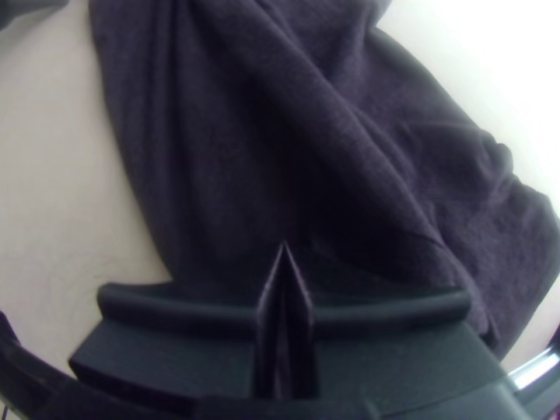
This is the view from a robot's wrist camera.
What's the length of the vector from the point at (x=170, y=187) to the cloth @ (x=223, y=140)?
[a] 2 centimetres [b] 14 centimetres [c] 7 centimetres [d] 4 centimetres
d
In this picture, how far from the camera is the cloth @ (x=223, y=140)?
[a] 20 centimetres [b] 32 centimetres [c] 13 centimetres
c
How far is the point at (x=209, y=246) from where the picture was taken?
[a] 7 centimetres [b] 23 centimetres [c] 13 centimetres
c
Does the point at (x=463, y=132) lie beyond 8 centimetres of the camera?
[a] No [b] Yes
b
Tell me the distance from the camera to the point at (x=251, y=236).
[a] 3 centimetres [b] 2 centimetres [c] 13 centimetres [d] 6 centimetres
c
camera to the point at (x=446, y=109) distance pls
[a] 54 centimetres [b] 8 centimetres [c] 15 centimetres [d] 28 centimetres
c
